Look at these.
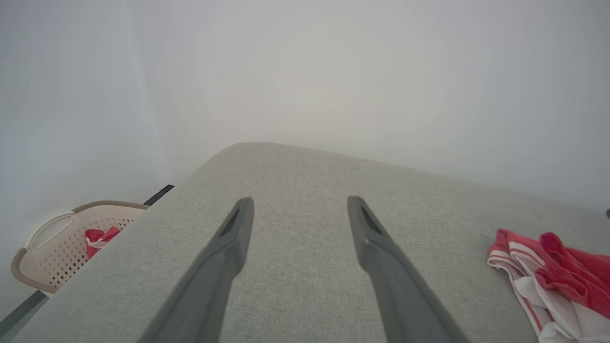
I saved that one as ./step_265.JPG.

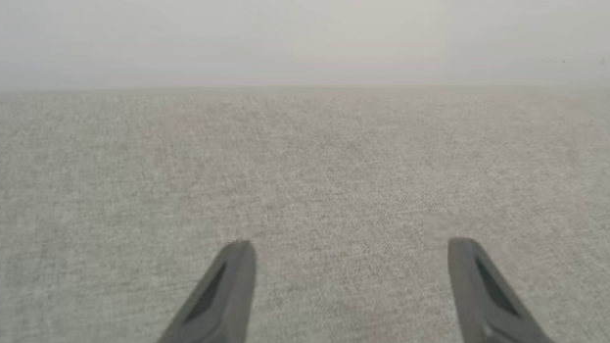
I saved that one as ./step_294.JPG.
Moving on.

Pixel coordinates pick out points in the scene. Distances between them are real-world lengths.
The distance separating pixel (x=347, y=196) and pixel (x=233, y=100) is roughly 94 mm.
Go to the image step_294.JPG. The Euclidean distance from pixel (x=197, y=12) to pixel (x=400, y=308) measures 316 mm.
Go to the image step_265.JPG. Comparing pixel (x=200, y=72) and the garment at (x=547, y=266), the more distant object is pixel (x=200, y=72).
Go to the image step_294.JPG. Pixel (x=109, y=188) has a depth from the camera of 201 mm.
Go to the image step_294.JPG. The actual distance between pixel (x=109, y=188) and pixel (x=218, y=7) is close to 242 mm.
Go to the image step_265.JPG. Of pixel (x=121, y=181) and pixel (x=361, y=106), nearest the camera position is pixel (x=361, y=106).
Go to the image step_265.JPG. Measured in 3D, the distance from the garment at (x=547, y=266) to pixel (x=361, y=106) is 434 mm.
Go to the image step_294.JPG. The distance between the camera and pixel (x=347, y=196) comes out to 199 mm.
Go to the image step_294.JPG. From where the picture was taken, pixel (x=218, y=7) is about 400 mm away.
